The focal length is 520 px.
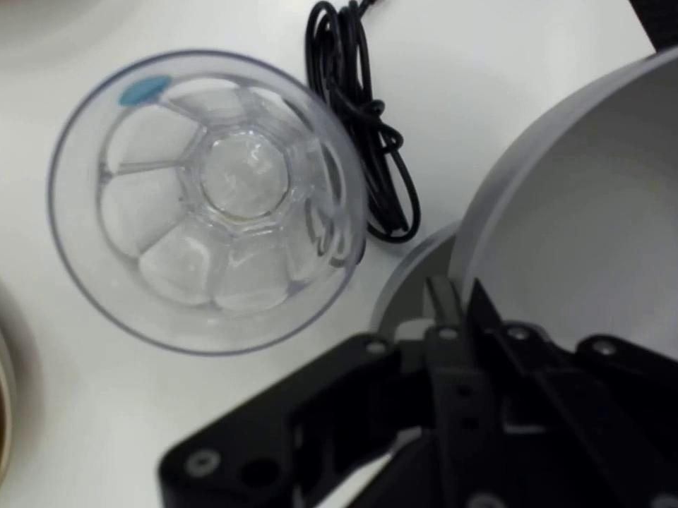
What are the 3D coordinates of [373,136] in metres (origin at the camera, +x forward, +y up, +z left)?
(0.275, 0.063, -0.018)

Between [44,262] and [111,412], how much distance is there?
0.329ft

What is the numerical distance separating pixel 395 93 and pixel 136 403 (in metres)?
0.248

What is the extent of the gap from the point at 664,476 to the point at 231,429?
2.73 inches

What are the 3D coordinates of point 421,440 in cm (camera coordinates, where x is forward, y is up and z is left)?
(9.3, -3.4, -1.5)

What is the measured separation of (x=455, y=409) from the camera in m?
0.091

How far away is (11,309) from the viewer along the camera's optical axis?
309 millimetres

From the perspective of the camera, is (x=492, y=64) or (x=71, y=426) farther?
(x=71, y=426)

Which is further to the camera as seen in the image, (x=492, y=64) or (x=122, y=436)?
(x=122, y=436)

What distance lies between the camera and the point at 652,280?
0.230 m

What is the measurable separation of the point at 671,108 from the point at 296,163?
0.187 meters

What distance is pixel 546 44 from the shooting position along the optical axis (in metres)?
0.305

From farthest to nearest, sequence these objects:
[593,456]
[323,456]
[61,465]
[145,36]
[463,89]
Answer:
[61,465]
[463,89]
[145,36]
[323,456]
[593,456]

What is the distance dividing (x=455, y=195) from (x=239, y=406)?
0.811 feet

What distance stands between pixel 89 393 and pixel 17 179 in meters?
0.133

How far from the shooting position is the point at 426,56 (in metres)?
0.300

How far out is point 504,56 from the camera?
0.304 m

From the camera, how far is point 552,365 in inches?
4.30

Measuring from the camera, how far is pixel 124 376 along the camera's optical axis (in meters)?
0.325

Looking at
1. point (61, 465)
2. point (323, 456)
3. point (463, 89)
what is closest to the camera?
point (323, 456)

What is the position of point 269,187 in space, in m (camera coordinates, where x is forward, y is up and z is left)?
(0.306, 0.039, 0.040)

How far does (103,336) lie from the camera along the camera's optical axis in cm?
31.9

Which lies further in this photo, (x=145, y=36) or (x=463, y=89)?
(x=463, y=89)
